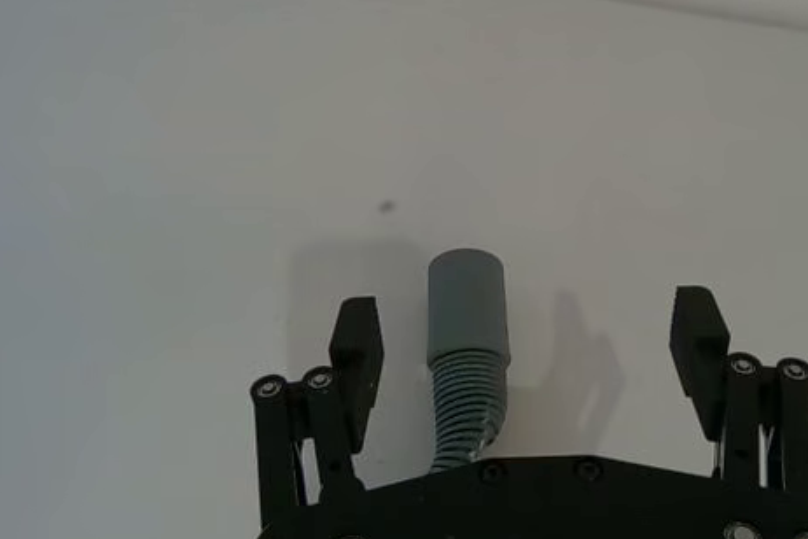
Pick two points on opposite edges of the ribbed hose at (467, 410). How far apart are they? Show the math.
Actual span ≈ 2.1 cm
Edge pixels: (435, 410), (503, 412)
Span in pixels = √((503 − 435)² + (412 − 410)²) = 68 px
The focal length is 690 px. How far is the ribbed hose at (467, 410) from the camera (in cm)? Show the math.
Distance from the camera = focal length × actual span ÷ span in pixels = 690 × 2.1 ÷ 68 = 21.3 cm
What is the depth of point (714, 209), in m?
0.29
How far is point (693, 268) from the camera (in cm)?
27.1
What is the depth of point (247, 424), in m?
0.23
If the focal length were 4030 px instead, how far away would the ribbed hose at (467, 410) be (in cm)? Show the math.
Distance from the camera = focal length × actual span ÷ span in pixels = 4030 × 2.1 ÷ 68 = 124.5 cm
